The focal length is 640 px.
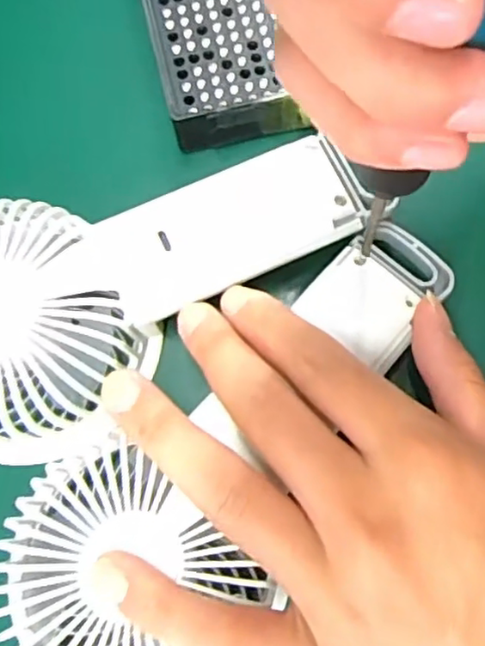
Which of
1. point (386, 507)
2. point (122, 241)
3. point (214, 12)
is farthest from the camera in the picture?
point (214, 12)

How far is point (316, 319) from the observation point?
0.703 feet

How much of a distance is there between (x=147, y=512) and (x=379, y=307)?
98 millimetres

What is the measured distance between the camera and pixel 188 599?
17.3 cm

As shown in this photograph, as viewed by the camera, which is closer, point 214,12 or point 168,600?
point 168,600

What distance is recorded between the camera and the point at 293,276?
9.01 inches

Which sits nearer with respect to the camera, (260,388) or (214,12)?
(260,388)

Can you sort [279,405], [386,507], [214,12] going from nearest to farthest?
1. [386,507]
2. [279,405]
3. [214,12]

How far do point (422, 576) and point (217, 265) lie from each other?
120mm

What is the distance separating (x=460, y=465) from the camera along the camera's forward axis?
6.42 inches

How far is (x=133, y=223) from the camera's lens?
8.88 inches

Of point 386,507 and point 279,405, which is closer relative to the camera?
point 386,507

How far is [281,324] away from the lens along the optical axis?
0.204m

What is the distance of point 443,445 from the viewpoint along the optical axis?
16.5 centimetres

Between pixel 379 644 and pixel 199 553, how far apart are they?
0.182ft

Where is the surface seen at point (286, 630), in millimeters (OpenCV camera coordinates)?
(12, 81, 172)

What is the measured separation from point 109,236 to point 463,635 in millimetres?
160

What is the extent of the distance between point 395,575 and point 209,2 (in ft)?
0.753

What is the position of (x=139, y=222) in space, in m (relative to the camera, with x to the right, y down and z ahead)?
(-0.034, -0.035, 0.226)

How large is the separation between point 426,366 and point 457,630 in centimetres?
8.3

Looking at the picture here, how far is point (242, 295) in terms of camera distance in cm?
21.7

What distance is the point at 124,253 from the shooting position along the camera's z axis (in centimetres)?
21.8

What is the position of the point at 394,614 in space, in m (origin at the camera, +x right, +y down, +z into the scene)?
(0.039, 0.075, 0.162)
